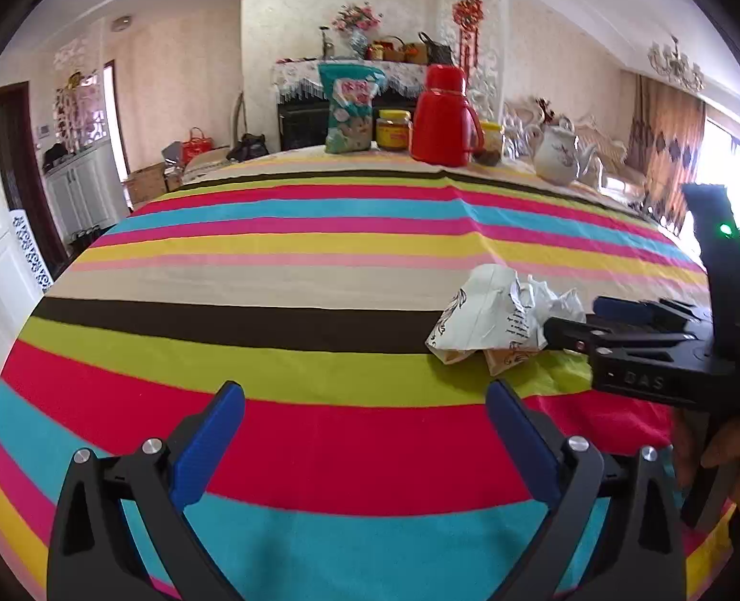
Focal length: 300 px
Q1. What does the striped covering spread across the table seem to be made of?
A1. It seems to be made of fabric.

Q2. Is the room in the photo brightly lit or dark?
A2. Brightly lit

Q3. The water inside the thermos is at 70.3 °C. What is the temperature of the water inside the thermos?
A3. 70.3 °C

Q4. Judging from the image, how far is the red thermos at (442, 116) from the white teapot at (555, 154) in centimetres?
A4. 29.1

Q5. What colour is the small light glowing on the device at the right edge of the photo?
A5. The small light is green.

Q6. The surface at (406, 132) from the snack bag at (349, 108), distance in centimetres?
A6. 14.9

